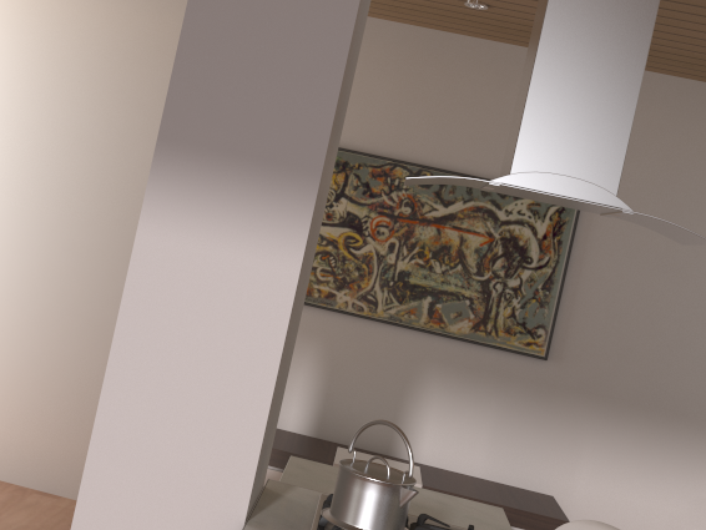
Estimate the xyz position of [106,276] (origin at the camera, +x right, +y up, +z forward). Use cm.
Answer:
(-125, -6, 556)

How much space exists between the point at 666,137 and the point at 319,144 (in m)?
3.31

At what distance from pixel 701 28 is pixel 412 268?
5.84ft

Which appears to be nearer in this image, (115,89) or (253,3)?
(253,3)

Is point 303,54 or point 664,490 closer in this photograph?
point 303,54

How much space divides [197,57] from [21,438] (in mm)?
3566

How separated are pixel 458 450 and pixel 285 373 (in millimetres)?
2830

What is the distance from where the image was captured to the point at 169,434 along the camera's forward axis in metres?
2.59

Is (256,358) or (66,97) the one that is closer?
(256,358)

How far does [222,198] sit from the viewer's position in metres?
2.58

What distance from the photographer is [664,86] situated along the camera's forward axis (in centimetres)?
545

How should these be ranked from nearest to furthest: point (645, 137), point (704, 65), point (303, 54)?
1. point (303, 54)
2. point (704, 65)
3. point (645, 137)

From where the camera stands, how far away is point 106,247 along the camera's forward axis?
5.55m

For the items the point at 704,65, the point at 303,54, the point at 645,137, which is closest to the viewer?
the point at 303,54

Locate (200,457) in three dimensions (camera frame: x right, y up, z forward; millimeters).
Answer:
(-358, -449, 2591)

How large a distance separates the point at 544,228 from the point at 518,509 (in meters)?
1.35

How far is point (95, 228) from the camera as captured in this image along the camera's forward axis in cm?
555

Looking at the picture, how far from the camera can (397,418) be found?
5.52 metres

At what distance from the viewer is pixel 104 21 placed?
18.1ft

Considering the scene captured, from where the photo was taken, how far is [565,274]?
17.9ft

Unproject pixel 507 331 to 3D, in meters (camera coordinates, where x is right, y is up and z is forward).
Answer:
(0.74, -0.32, 5.48)

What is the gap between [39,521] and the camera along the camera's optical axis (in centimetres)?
510

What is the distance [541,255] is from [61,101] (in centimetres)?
253
